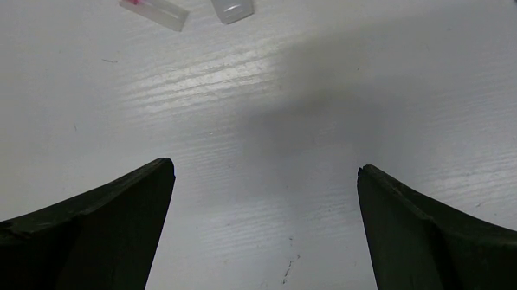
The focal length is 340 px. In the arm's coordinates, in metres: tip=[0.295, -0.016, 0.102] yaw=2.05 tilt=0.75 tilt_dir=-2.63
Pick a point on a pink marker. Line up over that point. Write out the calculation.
Pink marker: pixel (139, 2)
Spot straight below the gripper: (273, 137)
Offset right in the picture ≈ -0.090 m
Offset up in the picture ≈ 0.092 m
Picture right, in the arm's axes = (cos(yaw), sin(yaw)) = (cos(2.05), sin(2.05)) = (-0.461, 0.887)
Picture up, in the arm's axes = (-sin(yaw), cos(yaw)) = (-0.887, -0.461)
Move = offset right × picture right + offset up × picture up = -0.090 × (-0.461, 0.887) + 0.092 × (-0.887, -0.461) = (-0.040, -0.122) m
Target = tip + move = (0.295, -0.016) + (-0.040, -0.122) = (0.255, -0.138) m
Length of the move = √((-0.040)² + (-0.122)²) = 0.128 m
Already lined up (within 0.02 m)? 0.128 ≥ 0.02, so no
